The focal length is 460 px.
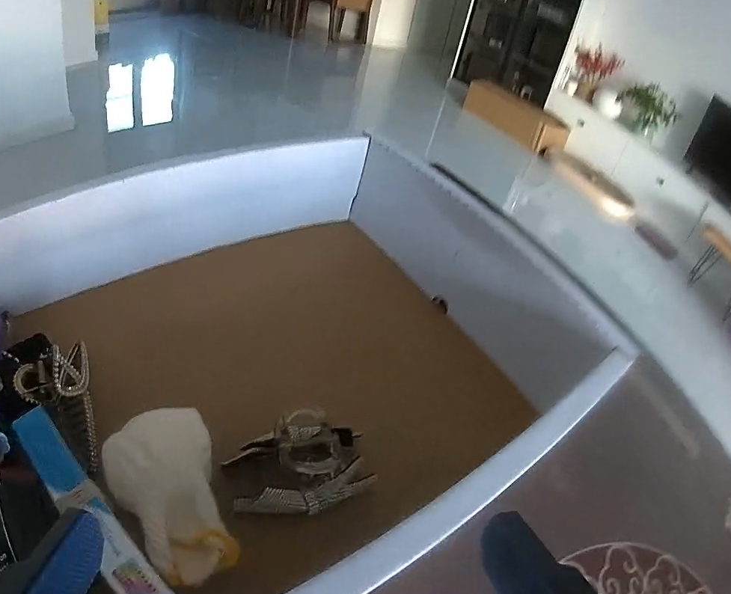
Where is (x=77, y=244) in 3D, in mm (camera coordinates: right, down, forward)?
(-231, -53, 324)

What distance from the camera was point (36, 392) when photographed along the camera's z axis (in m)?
0.239

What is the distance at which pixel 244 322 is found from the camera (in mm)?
334

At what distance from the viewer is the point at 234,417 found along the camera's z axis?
0.896 feet

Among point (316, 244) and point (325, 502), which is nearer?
point (325, 502)

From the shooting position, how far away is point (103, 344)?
288 millimetres

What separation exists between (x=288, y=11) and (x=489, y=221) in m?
4.338

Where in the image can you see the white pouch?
(161,467)

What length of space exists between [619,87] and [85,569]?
3364mm

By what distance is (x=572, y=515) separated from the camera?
28.1 centimetres

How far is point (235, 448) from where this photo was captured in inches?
10.14

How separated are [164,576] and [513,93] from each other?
11.279 ft

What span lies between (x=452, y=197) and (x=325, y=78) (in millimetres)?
2817

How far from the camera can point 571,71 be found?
8.911 feet

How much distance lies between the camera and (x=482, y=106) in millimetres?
2790

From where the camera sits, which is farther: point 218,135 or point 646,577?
point 218,135

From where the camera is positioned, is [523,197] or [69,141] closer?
[69,141]

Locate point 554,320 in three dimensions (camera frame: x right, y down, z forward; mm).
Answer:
(135, 12, 308)
